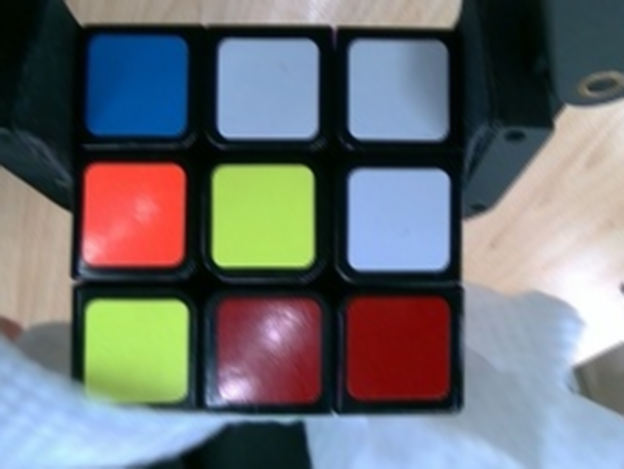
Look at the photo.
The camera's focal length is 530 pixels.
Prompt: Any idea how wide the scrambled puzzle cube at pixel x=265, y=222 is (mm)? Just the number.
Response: 59

